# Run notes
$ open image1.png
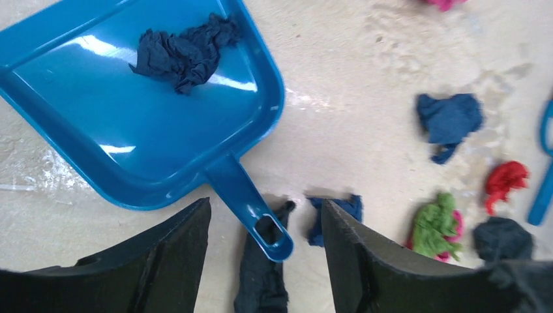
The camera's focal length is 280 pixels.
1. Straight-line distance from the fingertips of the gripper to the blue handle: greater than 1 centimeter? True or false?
True.
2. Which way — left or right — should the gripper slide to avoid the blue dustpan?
Right.
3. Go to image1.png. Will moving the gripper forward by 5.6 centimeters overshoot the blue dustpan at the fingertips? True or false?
True.
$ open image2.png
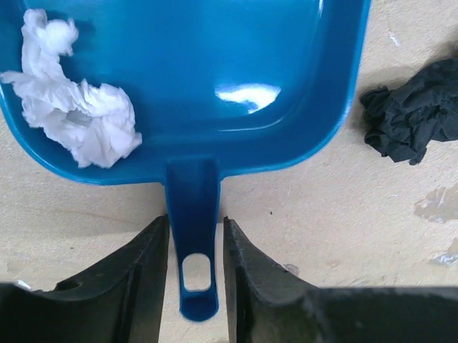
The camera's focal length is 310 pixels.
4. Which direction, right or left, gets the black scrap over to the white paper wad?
Left.
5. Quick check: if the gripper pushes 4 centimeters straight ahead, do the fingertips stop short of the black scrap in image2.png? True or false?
False.
